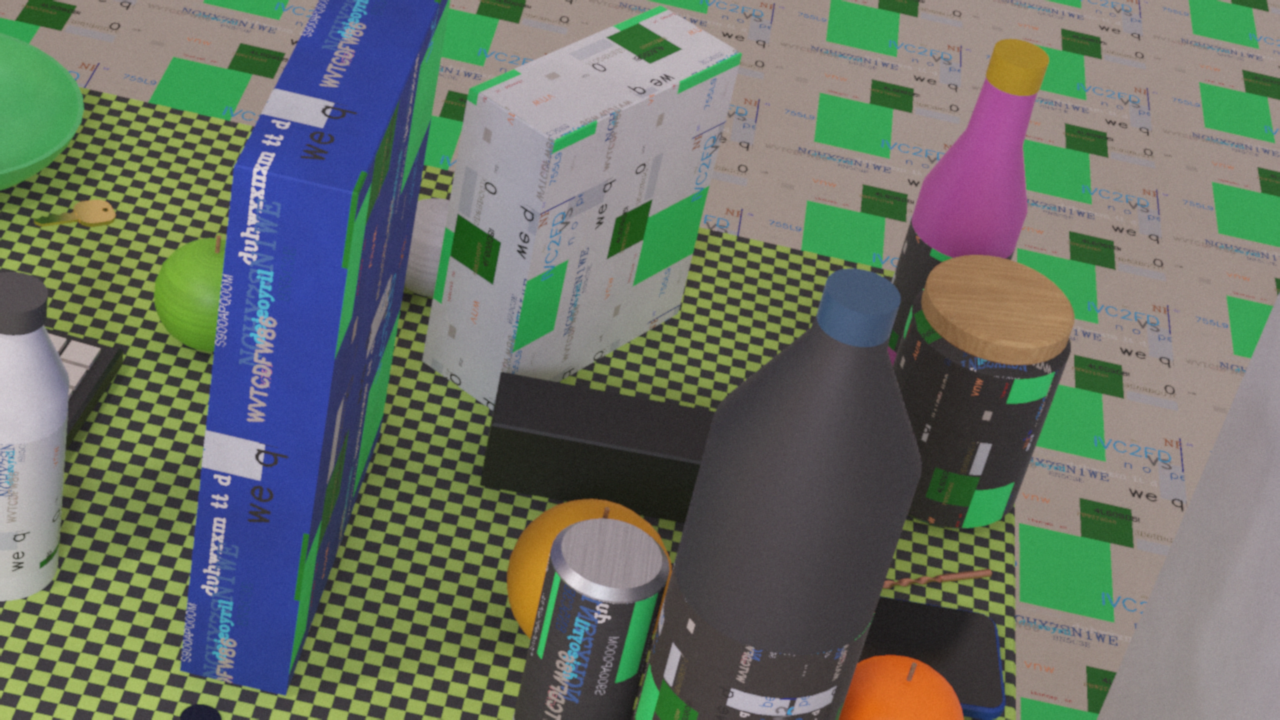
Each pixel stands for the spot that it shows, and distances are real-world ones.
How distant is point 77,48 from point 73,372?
5.049ft

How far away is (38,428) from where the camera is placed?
3.695 ft

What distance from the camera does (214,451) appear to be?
1086 mm

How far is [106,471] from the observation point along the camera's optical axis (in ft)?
4.162

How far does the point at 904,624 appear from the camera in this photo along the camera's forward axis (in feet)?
4.196

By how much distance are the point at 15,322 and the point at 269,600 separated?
16.9 centimetres

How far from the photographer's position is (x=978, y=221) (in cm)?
134.7

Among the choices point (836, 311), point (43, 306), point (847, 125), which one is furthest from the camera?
point (847, 125)

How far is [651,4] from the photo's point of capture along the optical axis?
308.4 cm

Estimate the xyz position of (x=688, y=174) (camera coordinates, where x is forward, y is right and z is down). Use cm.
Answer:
(138.7, 2.7, -10.4)

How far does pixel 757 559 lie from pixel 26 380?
0.349 meters

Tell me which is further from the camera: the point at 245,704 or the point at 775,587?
the point at 245,704

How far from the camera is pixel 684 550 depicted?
104.2 cm

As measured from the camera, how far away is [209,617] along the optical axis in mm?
1145

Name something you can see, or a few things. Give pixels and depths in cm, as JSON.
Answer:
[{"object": "key", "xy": [82, 215], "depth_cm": 143.2}]

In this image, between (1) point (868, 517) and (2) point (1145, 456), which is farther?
(2) point (1145, 456)

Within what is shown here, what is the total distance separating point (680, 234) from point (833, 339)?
45.7 centimetres

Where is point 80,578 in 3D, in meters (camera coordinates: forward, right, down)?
(1.205, -0.272, 0.106)
